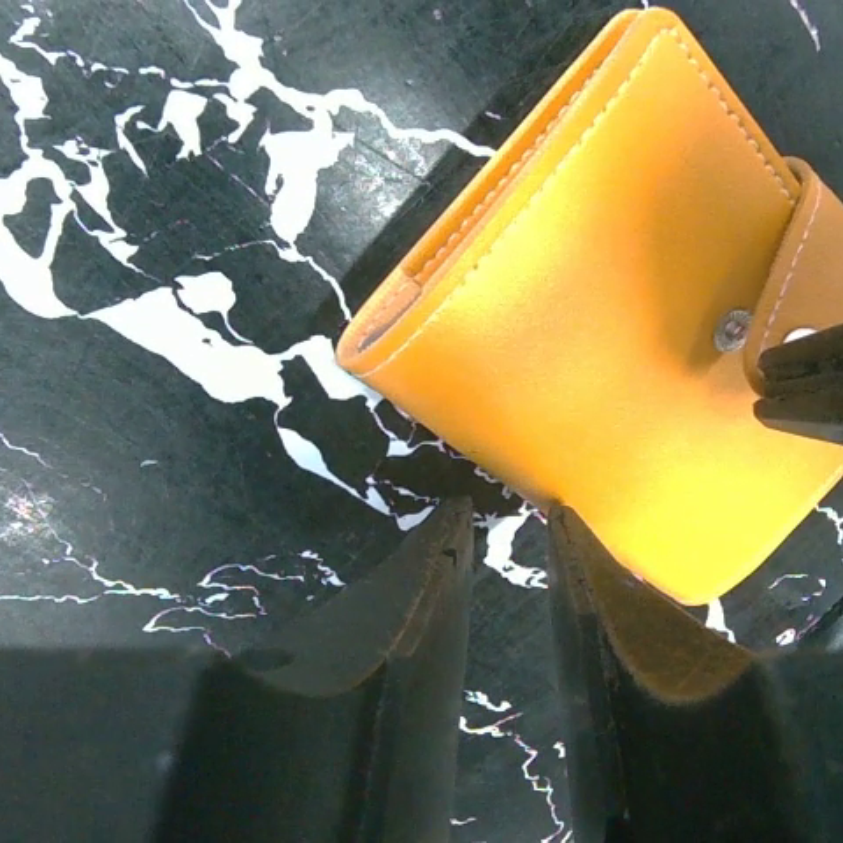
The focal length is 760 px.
(1) Please report the left/right offset of the orange card holder @ (x=647, y=246) from the gripper. I need it in mm. A rough figure will do.
Solution: 24 millimetres right.
(2) how far is the orange card holder @ (x=647, y=246) in front of gripper along the direction its pointing
I need it in mm. A rough figure will do.
Solution: About 23 millimetres.
